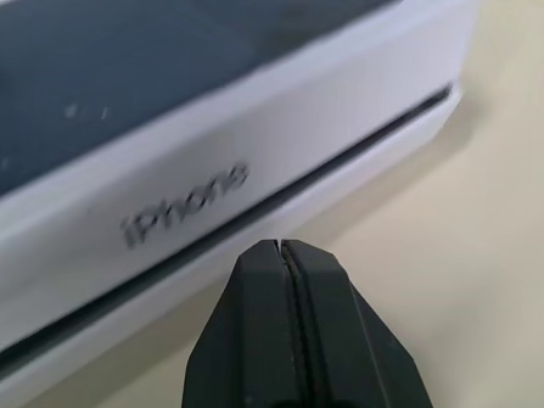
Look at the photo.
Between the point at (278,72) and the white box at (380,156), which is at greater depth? The white box at (380,156)
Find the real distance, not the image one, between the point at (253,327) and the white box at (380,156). About 89 millimeters
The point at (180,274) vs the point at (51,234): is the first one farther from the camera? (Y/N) Y
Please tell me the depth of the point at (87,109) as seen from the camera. About 95 millimeters
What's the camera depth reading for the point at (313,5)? About 119 millimeters
